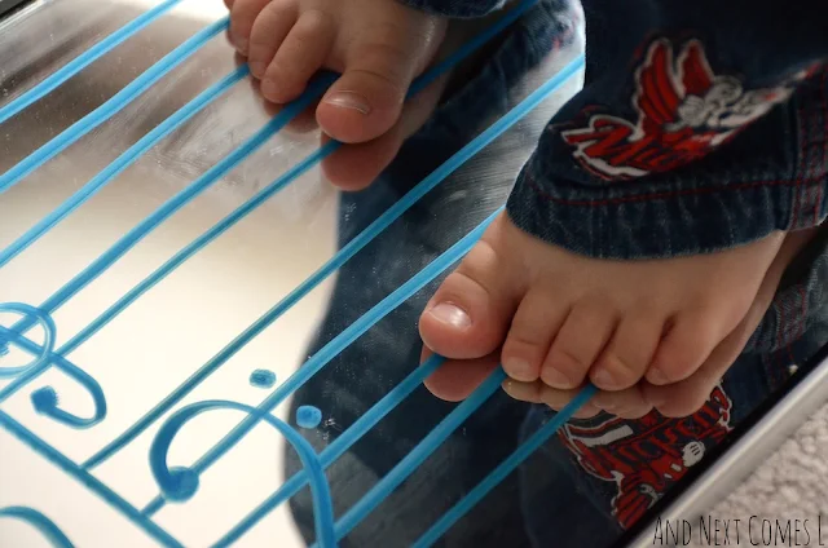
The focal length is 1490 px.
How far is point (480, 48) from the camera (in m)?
0.36
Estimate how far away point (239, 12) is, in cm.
35.9
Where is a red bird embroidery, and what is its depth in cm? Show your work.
Pixel: (670, 116)
Endpoints: (575, 155), (805, 73)
Size in pixels = √((805 − 575)² + (155 − 73)²) = 244 px
True size ≈ 4.5 cm
Distance = focal length × true size / size in pixels = 1490 × 4.5 / 244 = 27.5 cm
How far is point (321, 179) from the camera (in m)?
0.34
